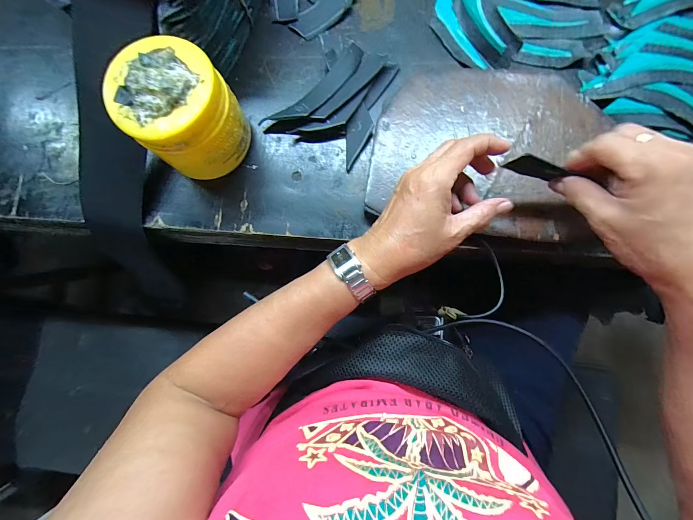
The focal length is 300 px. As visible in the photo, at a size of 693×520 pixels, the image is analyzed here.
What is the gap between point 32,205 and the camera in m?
0.335

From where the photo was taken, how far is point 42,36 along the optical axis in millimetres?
358

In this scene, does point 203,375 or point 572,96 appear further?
point 572,96

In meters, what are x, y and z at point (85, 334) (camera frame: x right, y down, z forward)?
(-0.474, 0.135, 0.550)

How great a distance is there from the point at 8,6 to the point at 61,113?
14.5 centimetres

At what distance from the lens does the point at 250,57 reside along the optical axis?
1.153 ft

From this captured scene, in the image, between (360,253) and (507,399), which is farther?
(507,399)

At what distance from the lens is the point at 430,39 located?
0.344 meters

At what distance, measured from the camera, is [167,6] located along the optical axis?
26.7cm

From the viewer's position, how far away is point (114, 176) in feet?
1.243

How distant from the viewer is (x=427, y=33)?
0.345 meters

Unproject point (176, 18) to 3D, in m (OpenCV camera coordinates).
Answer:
(-0.153, -0.217, 0.273)

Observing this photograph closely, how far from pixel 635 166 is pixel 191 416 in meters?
0.359

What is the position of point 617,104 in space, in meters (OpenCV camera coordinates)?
(0.270, -0.155, 0.304)

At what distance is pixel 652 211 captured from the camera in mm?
196

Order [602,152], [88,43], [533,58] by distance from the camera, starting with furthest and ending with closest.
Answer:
1. [533,58]
2. [88,43]
3. [602,152]

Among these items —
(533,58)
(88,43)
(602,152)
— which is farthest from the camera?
(533,58)

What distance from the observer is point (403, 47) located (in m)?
0.344

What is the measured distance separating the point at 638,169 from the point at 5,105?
0.615 m

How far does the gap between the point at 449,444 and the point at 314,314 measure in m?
0.141

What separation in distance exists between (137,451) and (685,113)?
553 mm

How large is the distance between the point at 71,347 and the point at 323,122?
600 millimetres

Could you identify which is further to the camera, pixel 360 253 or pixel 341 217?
pixel 341 217
